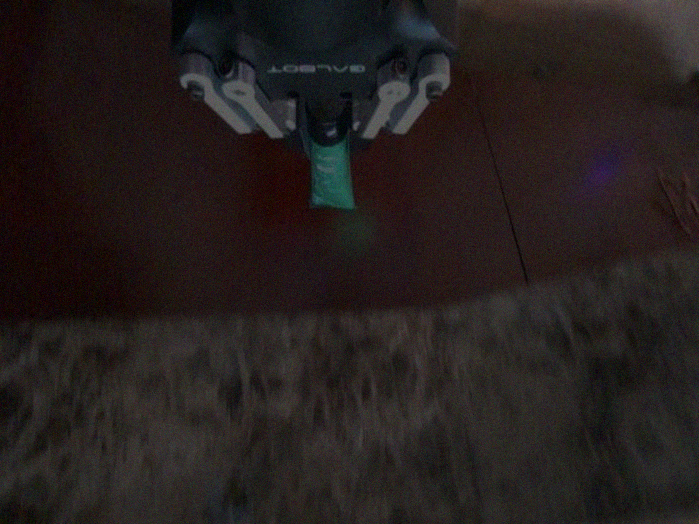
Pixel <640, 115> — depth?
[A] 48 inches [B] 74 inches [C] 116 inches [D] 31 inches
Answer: [D] 31 inches
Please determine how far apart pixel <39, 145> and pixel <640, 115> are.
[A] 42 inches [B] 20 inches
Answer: [A] 42 inches
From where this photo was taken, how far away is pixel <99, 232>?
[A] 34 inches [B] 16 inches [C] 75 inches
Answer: [B] 16 inches
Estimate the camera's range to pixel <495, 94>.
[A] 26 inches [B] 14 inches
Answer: [A] 26 inches
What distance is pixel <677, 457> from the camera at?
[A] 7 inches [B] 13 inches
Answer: [B] 13 inches
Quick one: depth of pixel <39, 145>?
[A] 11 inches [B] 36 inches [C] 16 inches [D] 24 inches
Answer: [C] 16 inches
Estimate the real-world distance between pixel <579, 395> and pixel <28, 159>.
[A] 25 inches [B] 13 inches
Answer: [A] 25 inches
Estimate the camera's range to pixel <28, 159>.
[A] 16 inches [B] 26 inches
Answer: [A] 16 inches
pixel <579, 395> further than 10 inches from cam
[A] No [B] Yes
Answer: [B] Yes
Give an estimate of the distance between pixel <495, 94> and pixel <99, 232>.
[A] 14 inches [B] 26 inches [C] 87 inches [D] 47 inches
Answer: [B] 26 inches
